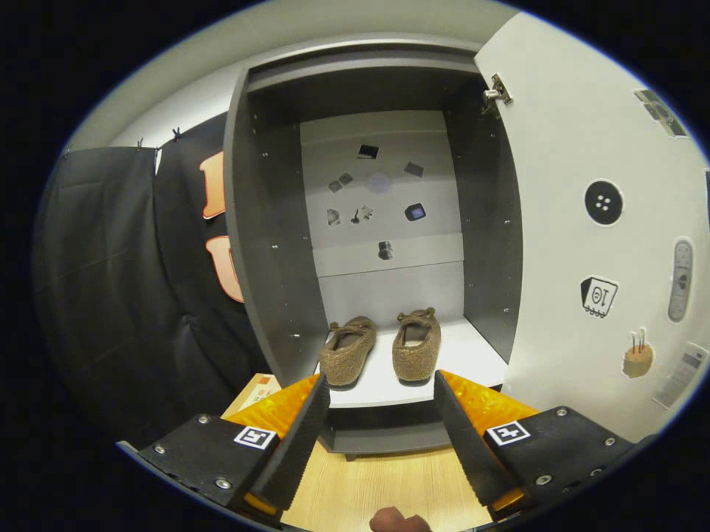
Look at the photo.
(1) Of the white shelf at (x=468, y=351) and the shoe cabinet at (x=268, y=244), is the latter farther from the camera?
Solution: No.
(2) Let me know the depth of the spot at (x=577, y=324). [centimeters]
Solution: Roughly 14.4 cm.
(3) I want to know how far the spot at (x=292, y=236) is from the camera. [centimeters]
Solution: Roughly 41.1 cm.
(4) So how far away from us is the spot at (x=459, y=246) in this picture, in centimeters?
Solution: Roughly 50.4 cm.
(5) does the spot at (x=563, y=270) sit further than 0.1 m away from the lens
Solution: Yes.
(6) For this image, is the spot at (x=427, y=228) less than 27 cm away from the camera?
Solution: No.
